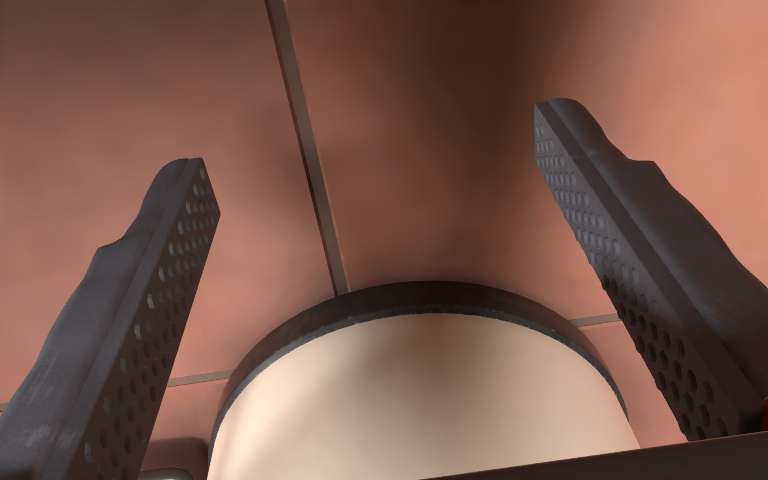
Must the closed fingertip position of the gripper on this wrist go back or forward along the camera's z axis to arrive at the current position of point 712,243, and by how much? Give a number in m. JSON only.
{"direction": "back", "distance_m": 0.064}

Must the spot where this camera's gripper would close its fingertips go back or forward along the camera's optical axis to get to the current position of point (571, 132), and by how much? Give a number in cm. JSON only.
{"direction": "back", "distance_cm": 2.4}

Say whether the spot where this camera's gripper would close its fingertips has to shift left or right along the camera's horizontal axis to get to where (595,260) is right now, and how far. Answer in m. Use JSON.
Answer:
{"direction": "right", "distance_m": 0.042}

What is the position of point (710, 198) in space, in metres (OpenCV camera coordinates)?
(0.164, -0.021, 0.336)

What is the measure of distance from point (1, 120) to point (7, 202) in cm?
4.2

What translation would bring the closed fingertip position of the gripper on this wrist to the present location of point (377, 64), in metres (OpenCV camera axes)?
(0.000, -0.057, 0.125)

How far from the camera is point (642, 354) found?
108mm

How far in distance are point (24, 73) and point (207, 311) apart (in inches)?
5.68

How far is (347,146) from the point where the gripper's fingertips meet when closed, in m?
0.148

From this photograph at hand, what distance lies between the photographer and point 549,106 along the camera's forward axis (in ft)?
0.515

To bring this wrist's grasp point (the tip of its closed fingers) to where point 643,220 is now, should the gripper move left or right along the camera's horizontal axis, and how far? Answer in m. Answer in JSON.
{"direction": "right", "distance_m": 0.046}

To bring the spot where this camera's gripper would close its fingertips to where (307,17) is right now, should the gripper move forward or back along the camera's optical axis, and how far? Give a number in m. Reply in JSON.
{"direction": "forward", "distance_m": 0.113}

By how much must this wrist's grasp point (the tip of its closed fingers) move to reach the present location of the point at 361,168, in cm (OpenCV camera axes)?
(-0.8, -1.4, 15.1)

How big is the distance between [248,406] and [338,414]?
6.8 cm

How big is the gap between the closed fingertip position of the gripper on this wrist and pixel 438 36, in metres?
0.140

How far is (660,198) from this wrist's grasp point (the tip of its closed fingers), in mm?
73

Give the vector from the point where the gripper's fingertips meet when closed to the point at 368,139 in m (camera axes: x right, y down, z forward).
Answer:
(-0.004, -0.027, 0.144)

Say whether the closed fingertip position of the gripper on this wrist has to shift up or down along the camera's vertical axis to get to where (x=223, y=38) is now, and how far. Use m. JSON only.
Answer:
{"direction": "up", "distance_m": 0.065}

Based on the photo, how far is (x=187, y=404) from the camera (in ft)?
1.295

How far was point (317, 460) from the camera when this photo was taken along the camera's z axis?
0.271 meters
